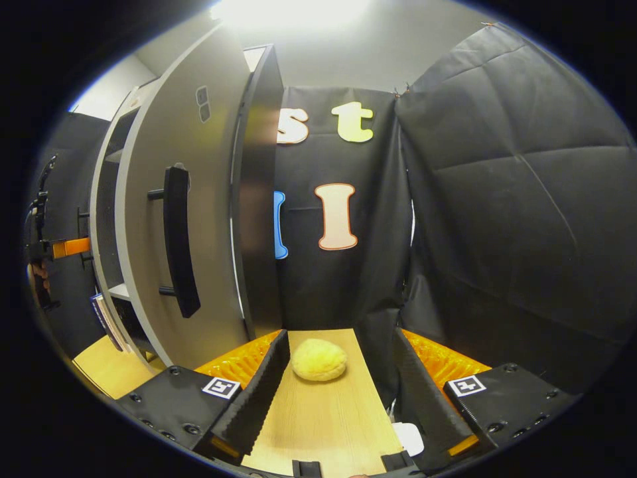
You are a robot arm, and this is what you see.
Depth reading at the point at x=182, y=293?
About 5.6 in
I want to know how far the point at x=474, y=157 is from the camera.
About 15.9 in
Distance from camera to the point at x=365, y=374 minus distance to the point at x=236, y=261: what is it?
About 6.1 in
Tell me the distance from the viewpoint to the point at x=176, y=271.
About 5.5 in
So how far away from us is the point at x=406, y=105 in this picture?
About 28.1 in
